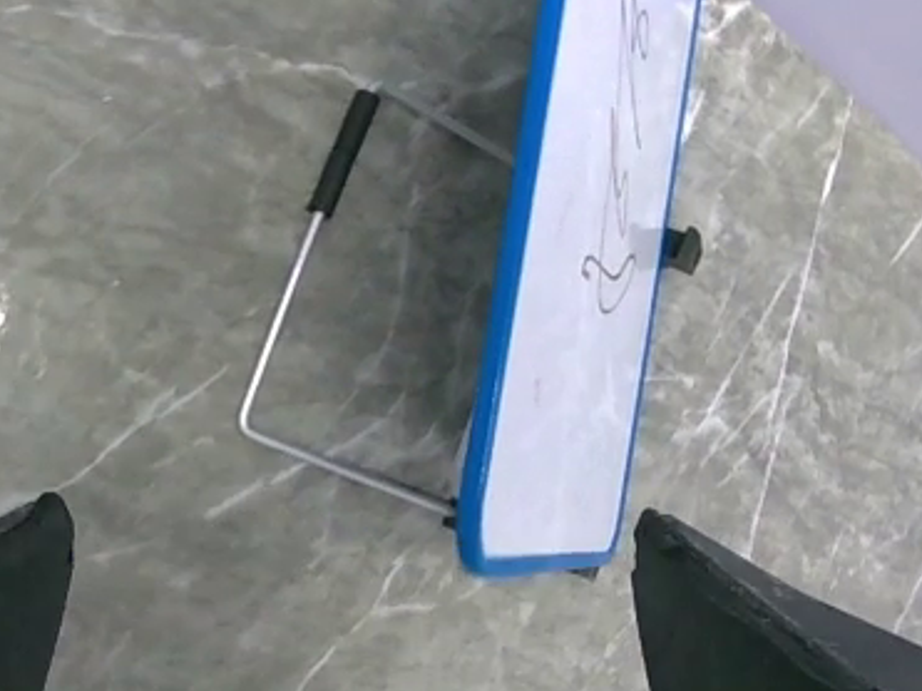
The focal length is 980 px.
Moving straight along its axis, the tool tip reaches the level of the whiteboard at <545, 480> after 9.1 centimetres.
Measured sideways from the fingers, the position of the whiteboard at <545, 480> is 5.2 centimetres right.
